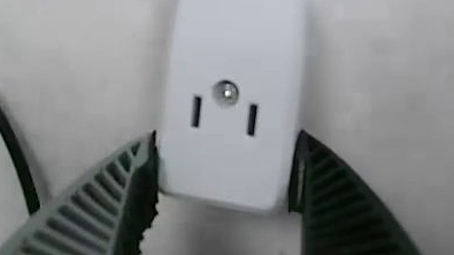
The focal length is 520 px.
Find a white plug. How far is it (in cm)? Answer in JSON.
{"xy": [230, 130], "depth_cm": 10.4}
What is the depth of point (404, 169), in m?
0.129
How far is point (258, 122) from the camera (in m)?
0.103
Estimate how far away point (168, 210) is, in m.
0.143
